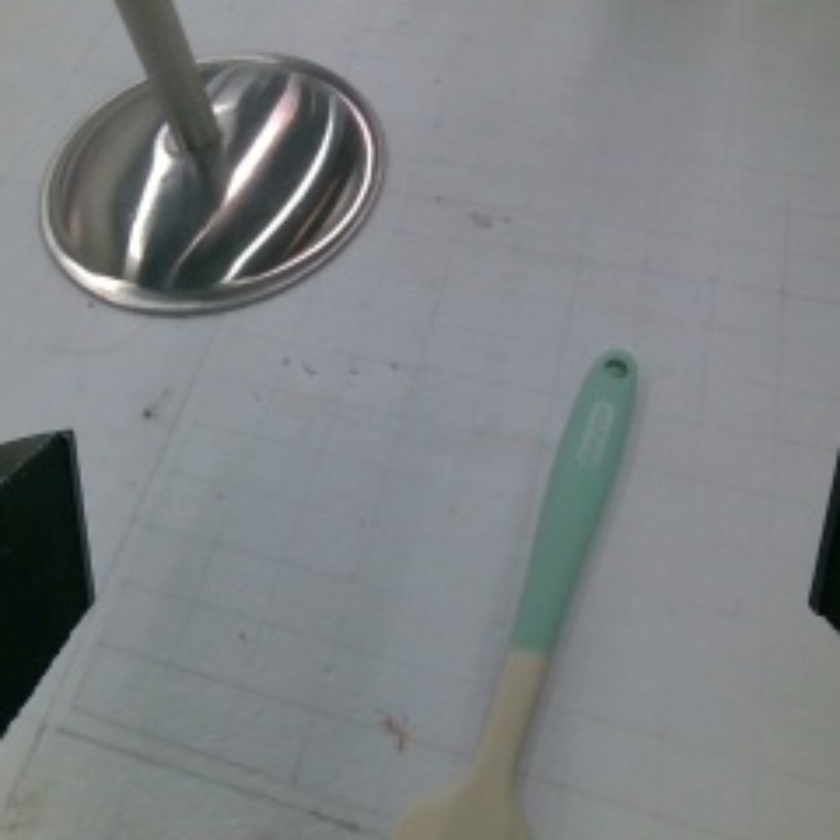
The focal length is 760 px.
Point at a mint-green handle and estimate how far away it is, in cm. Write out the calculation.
Location: (589, 456)
Endpoints: (547, 492), (600, 510)
Size in the image = √((600 - 547)² + (510 - 492)²) = 56 px
True size ≈ 1.7 cm
Distance from the camera = focal length × true size / size in the image = 760 × 1.7 / 56 = 23.1 cm
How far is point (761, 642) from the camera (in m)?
0.217
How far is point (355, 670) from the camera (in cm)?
22.4
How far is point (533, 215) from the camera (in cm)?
29.7
